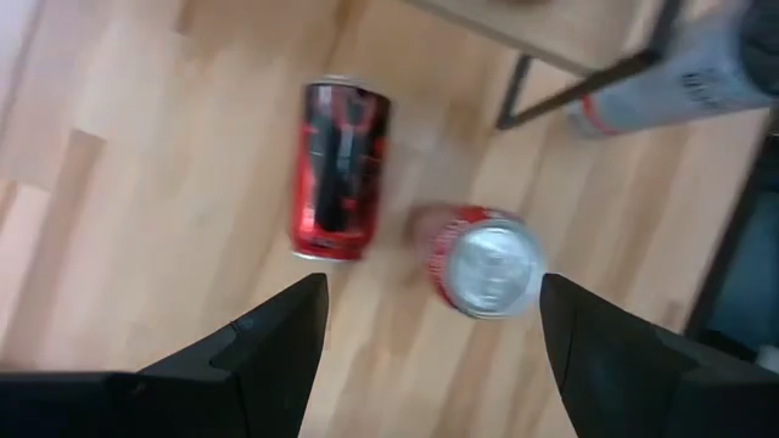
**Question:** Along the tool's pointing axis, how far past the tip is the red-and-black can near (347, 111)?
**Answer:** Approximately 16.0 centimetres.

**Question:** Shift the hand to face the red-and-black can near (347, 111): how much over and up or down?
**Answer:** Left 3.9 centimetres, up 3.7 centimetres.

